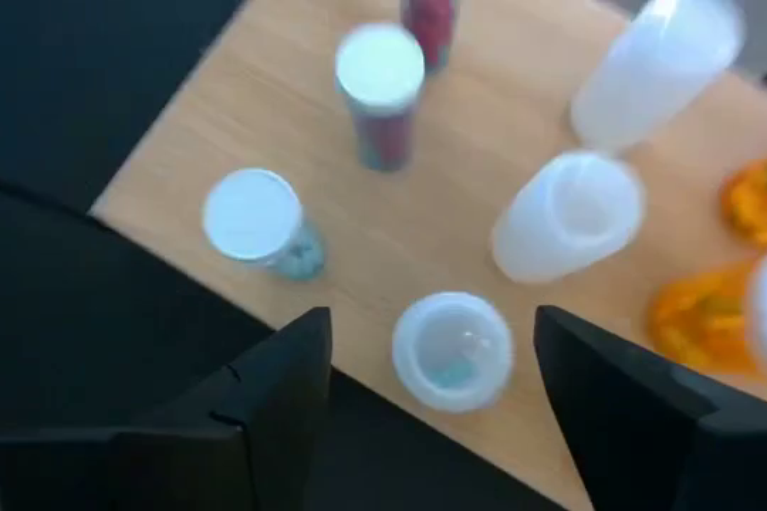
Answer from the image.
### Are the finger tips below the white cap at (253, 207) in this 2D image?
yes

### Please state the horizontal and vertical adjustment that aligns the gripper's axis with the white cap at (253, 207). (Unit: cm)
5.2 to the left, then 2.3 up

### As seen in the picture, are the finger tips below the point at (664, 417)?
no

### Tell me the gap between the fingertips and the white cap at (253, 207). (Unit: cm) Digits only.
6.3

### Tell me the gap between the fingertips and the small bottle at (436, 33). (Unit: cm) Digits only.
12.6

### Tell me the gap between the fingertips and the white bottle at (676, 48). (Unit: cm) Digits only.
11.3

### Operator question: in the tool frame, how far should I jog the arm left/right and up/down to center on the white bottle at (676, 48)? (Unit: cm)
7.3 to the right, then 6.6 up

